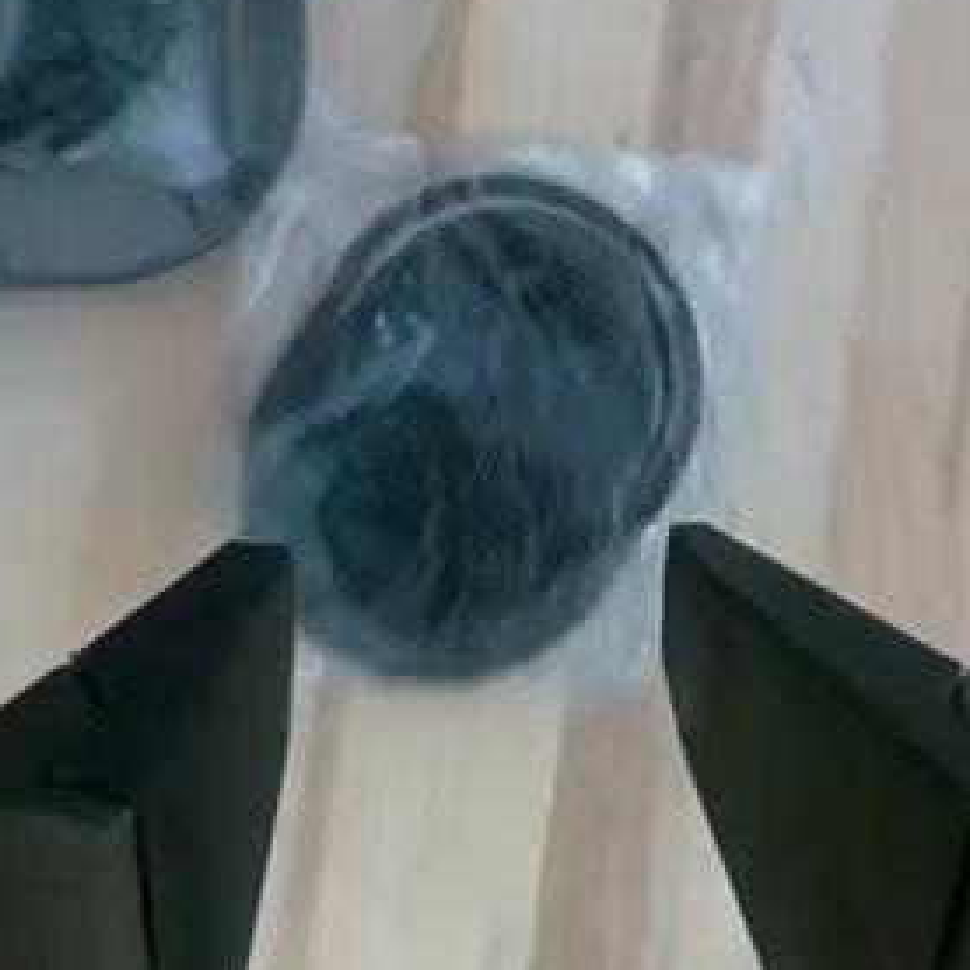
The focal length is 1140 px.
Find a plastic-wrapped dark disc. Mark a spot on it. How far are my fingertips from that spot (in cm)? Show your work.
Where the fingertips would meet: pixel (475, 563), depth ≈ 11.0 cm
Plastic-wrapped dark disc: pixel (481, 400), depth ≈ 21.2 cm
Ahead = object depth - fingertip depth = 21.2 - 11.0 = 10.2 cm
Right of the fingertips ≈ 1.1 cm
Down from the fingertips ≈ -1.2 cm
Distance = √(ahead² + right² + down²) = √(10.2² + 1.1² + (-1.2)²) = 10.3 cm
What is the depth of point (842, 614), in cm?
8.4
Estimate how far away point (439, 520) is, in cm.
21.2
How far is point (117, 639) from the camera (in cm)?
8.0
